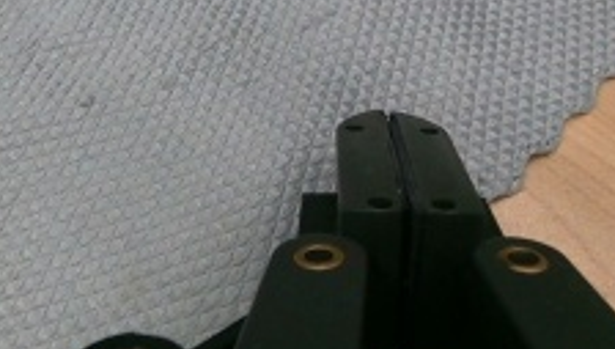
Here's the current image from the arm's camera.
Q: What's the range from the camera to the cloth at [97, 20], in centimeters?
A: 12.9
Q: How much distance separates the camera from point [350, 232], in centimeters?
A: 7.9
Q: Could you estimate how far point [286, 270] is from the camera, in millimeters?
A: 70
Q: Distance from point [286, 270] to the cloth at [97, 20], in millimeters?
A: 85
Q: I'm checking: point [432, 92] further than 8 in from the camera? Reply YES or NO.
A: NO
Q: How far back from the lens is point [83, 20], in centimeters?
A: 13.0
